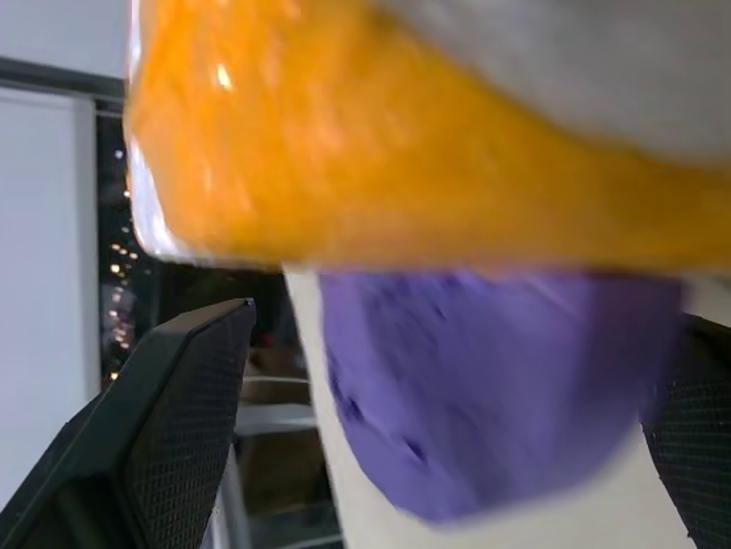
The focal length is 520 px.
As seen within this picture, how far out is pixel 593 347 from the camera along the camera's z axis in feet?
0.215

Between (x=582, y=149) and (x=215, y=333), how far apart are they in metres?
0.058

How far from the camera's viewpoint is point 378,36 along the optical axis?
6.7cm

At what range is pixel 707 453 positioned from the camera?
7.3 cm

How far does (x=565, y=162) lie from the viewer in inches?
2.46

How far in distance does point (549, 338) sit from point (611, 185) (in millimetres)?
21

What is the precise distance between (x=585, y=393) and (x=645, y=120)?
37mm

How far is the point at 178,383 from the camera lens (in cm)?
6.9

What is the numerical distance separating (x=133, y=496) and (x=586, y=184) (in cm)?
6.4

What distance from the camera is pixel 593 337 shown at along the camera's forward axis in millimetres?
65

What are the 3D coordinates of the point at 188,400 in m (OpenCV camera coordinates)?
(-0.024, 0.017, 0.071)

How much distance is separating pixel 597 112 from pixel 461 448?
5.1 centimetres

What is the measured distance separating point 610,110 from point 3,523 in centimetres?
8.6

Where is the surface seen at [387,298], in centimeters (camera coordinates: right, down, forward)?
(0.4, 0.4, 9.2)

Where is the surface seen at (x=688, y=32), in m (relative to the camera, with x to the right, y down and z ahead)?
(0.043, -0.032, 0.067)

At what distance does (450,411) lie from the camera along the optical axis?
0.080 metres

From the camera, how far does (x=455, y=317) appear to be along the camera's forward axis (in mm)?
77

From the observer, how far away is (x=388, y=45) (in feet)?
0.220
